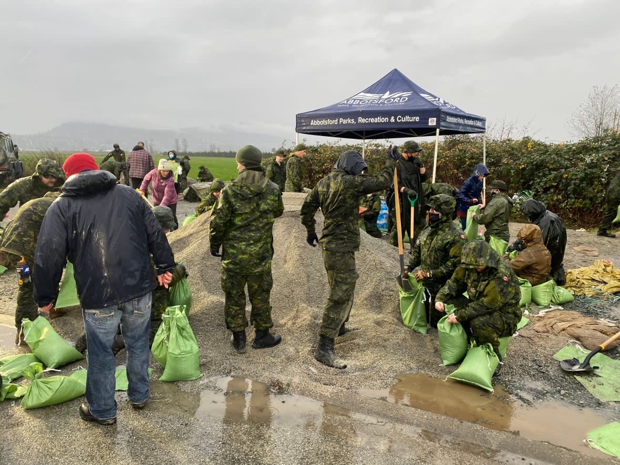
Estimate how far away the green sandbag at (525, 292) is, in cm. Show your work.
Edges: (522, 278), (524, 307)
True size ≈ 36.5 cm
Size in pixels = √((524 - 522)² + (307 - 278)²) = 29 px
Focal length ≈ 420 px
Depth = focal length × true size / size in pixels = 420 × 36.5 / 29 = 528.6 cm
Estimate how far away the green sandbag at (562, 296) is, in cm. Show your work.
Edges: (551, 297), (574, 297)
True size ≈ 29.6 cm
Size in pixels = 574 - 551 = 23 px
Depth = focal length × true size / size in pixels = 420 × 29.6 / 23 = 540.5 cm
